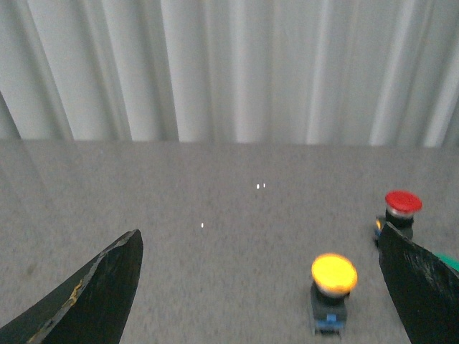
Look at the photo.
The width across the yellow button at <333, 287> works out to 0.039 metres.
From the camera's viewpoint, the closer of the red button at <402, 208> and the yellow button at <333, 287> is the yellow button.
